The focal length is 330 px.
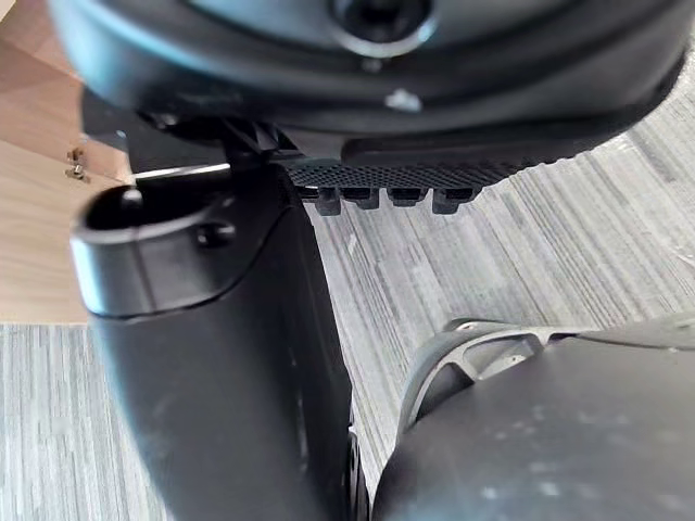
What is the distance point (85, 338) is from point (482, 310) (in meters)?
1.24

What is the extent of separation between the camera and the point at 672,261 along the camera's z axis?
0.48 meters

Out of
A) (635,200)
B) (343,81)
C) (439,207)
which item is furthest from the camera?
(635,200)

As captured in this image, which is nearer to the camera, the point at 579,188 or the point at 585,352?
the point at 585,352

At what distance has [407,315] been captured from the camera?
638 millimetres

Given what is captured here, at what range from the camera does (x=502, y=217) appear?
59.9 centimetres

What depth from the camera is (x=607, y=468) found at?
7.9cm

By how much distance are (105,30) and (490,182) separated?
8.4cm

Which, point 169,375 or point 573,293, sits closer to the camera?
point 169,375

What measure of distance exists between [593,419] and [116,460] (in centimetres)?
121.0

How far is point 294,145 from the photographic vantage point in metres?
0.06

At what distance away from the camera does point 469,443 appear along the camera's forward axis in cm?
9.8

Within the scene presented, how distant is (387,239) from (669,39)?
64.5 centimetres

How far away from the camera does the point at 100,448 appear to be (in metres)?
0.96

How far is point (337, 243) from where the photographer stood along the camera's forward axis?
74.1 centimetres

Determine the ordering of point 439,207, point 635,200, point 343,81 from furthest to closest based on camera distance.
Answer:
1. point 635,200
2. point 439,207
3. point 343,81

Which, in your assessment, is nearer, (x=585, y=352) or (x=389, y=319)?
(x=585, y=352)

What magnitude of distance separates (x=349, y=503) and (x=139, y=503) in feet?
3.61

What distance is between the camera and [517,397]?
0.11 metres

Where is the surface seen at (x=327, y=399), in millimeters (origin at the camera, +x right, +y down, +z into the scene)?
(-6, 29, 72)

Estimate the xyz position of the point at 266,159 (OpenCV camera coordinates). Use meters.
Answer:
(-0.016, -0.019, 0.059)

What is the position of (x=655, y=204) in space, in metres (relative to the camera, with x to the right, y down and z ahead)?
(0.467, -0.095, 0.505)

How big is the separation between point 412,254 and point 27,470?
1.53 meters
